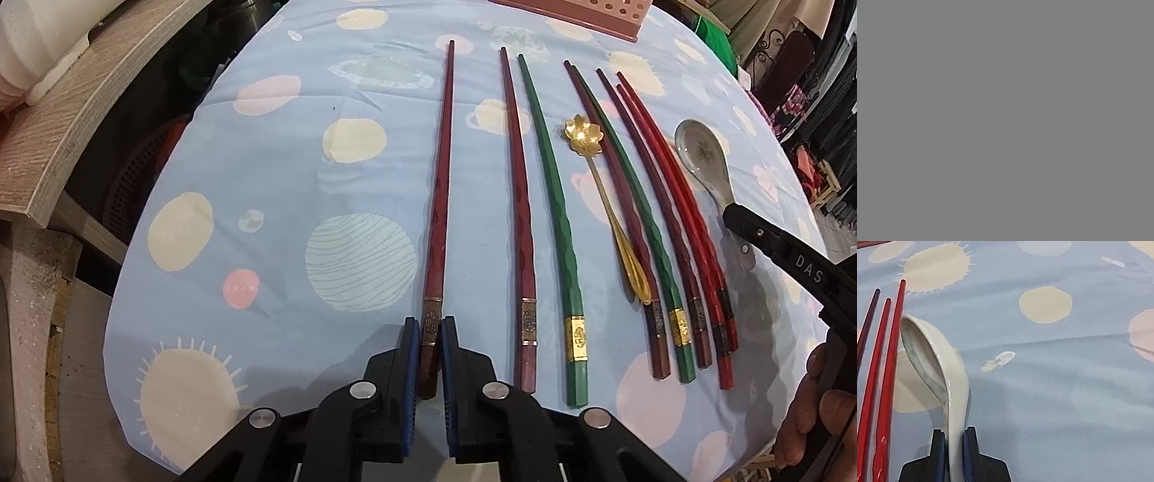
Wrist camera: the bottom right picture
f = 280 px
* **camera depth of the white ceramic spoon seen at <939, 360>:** 13.1 cm.
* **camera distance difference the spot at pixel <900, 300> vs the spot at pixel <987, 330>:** 2.8 cm.
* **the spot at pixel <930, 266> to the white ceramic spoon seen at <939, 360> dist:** 13.0 cm.
